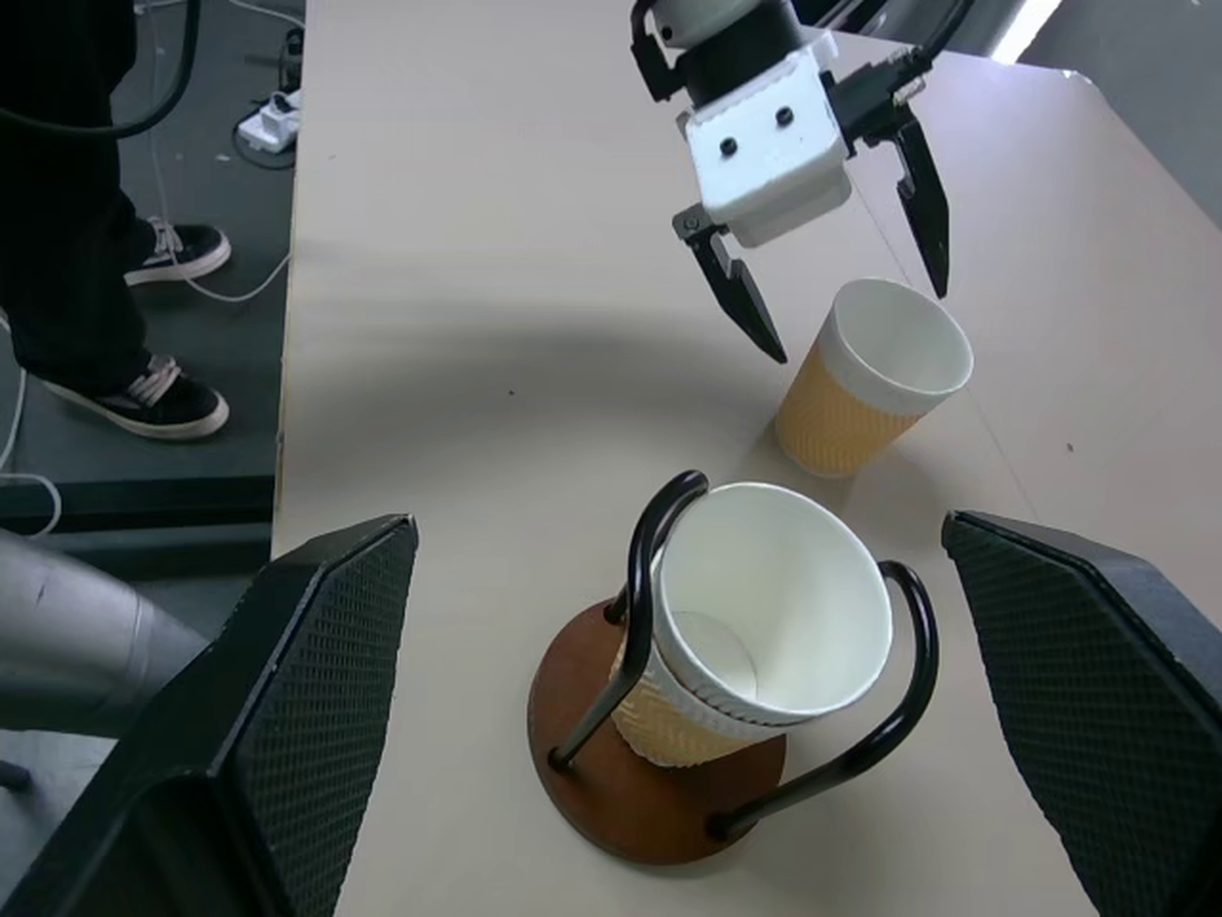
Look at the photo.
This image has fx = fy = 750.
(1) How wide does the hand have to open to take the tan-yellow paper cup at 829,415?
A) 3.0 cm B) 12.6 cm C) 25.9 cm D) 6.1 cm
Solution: D) 6.1 cm
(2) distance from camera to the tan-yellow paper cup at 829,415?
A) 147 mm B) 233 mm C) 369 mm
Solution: C) 369 mm
